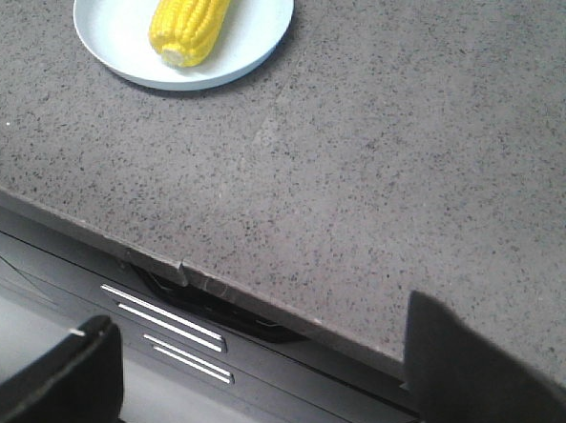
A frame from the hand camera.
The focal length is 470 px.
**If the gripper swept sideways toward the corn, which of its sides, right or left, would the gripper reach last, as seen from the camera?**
left

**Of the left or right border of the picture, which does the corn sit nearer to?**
left

